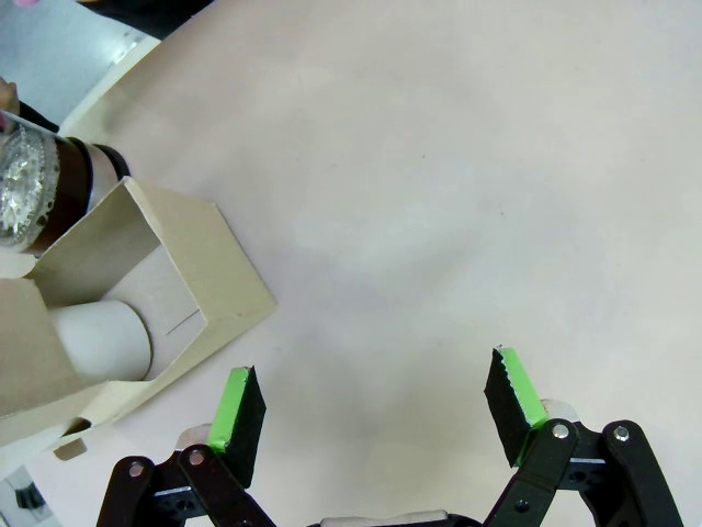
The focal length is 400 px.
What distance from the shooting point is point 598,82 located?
0.22 metres

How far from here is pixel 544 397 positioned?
0.22m

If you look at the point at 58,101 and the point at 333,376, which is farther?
the point at 58,101

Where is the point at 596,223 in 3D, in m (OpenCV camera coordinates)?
(0.156, -0.029, 0.219)

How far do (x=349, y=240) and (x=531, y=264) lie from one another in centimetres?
11.3

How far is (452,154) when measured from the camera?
0.772ft

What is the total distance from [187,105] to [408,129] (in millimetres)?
166

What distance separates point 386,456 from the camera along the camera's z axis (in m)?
0.23

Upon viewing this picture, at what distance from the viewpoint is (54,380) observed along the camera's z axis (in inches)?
5.98

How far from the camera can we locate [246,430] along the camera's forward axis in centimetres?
11.4

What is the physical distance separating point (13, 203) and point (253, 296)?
0.16 meters

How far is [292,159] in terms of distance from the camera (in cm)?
25.0

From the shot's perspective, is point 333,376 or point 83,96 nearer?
point 333,376

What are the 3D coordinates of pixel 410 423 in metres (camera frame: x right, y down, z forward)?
(0.037, 0.094, 0.230)

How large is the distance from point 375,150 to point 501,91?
95 millimetres

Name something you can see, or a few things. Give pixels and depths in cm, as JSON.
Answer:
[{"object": "brown cardboard carrier", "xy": [210, 258], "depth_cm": 19.6}, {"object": "white cylinder", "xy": [104, 342], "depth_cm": 21.4}]

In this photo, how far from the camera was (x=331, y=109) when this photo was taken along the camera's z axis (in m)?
0.25

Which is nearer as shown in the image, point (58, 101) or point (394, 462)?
point (394, 462)
